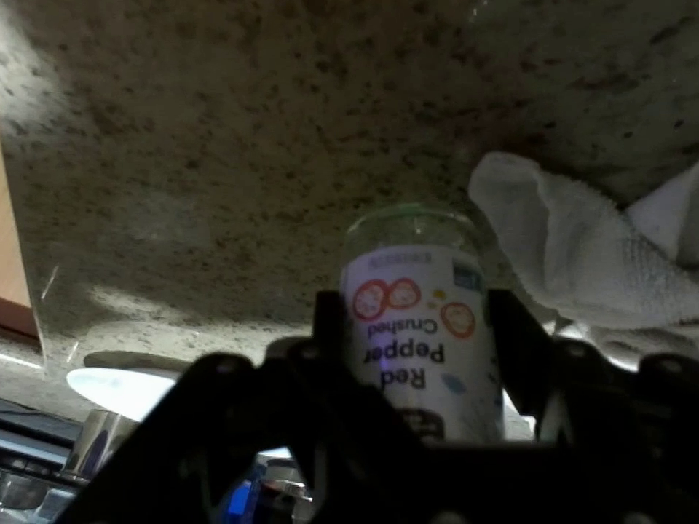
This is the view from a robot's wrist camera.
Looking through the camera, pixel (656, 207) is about 15.3 cm away.
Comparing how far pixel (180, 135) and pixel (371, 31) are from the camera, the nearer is pixel (371, 31).
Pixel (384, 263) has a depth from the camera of 15.1 cm.
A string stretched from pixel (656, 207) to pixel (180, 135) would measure 14.2 cm.
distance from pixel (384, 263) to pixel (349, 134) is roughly 3.9 cm
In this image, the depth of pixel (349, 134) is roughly 15.7 cm.
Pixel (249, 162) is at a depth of 17.6 cm.
